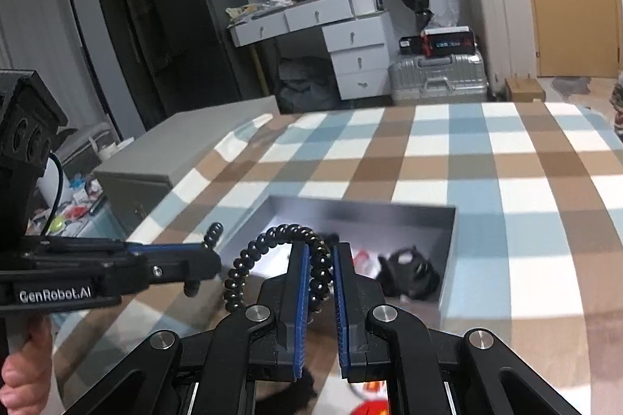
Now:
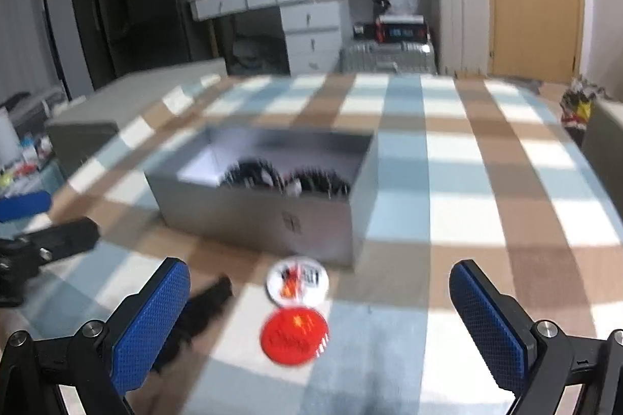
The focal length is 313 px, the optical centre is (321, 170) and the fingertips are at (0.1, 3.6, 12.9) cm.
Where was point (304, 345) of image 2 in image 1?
out of view
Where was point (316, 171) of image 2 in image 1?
[396, 250]
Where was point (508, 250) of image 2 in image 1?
[585, 318]
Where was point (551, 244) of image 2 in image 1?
out of view
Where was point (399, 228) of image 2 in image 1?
[480, 304]
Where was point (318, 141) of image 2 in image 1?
[395, 214]
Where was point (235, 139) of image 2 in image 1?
[302, 210]
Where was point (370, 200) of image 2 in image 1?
[451, 272]
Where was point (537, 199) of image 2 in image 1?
[613, 252]
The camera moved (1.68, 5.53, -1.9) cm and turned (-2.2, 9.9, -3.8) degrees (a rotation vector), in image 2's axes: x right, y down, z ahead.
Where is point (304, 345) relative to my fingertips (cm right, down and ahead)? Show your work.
Match in image 1: out of view, so can't triangulate
Estimated depth: about 16.3 cm
Right of the camera: about -1.0 cm
Down from the camera: about 10.2 cm
Offset = (right, down, depth) - fingertips = (-1.0, 10.2, 16.3) - (0.1, 3.6, 12.9) = (-1.1, 6.6, 3.4) cm
Between the fingers? no
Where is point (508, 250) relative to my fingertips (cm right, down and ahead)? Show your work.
Match in image 1: (585, 318)
Lens distortion: too large to triangulate
Estimated depth: about 20.8 cm
Right of the camera: about 14.7 cm
Down from the camera: about 6.2 cm
Offset = (right, down, depth) - fingertips = (14.7, 6.2, 20.8) - (0.1, 3.6, 12.9) = (14.6, 2.6, 7.9) cm
Between the fingers? no
